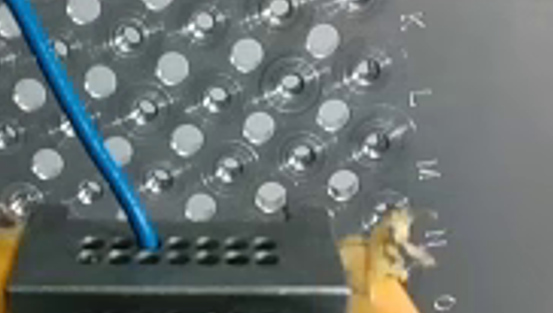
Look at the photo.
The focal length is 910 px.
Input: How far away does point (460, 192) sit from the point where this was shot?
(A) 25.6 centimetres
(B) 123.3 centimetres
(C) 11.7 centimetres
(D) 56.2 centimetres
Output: (A)
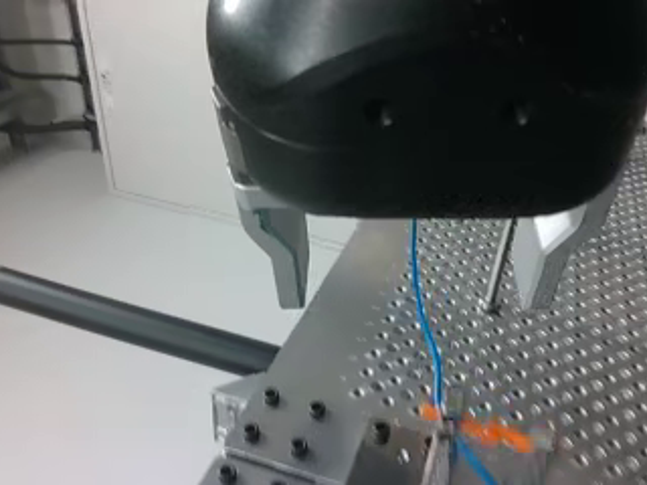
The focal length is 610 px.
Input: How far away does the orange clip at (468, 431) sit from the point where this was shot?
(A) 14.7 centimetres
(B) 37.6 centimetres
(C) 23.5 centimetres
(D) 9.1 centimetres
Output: (B)
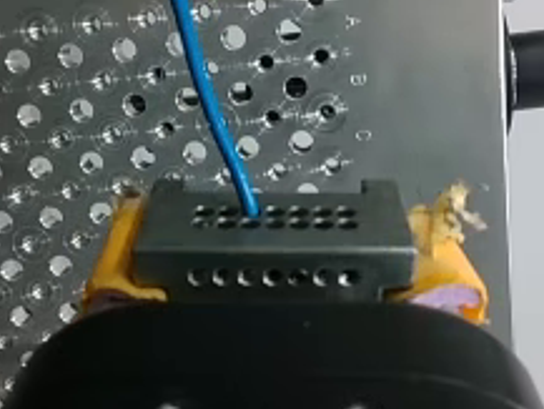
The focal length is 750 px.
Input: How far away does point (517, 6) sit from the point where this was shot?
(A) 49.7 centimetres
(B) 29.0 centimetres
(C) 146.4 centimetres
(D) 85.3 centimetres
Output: (B)
